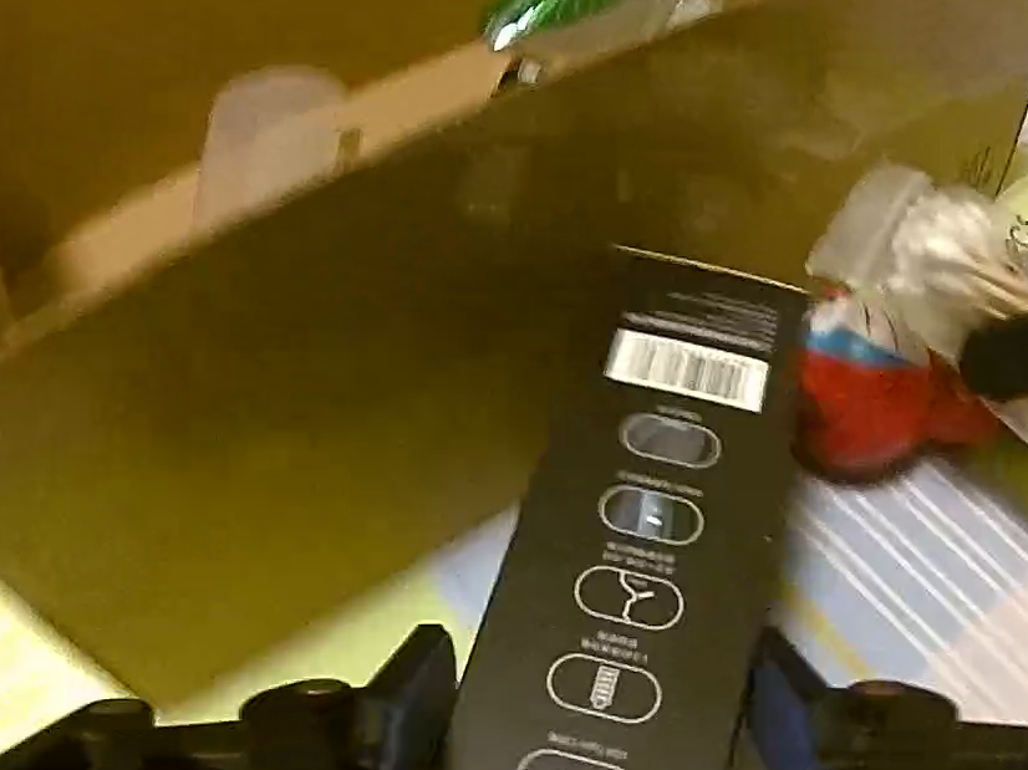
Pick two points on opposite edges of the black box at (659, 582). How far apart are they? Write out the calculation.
Actual span ≈ 4.2 cm
Opposite edges: (510, 545), (770, 610)
Apparent span = √((770 − 510)² + (610 − 545)²) = 268 px
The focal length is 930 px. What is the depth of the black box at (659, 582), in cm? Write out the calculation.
Distance from the camera = focal length × actual span ÷ apparent span = 930 × 4.2 ÷ 268 = 14.6 cm
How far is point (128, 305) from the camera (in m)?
0.129
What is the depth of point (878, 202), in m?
0.203
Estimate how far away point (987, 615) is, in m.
0.225
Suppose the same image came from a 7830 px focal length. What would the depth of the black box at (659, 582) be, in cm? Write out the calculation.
Distance from the camera = focal length × actual span ÷ apparent span = 7830 × 4.2 ÷ 268 = 122.7 cm
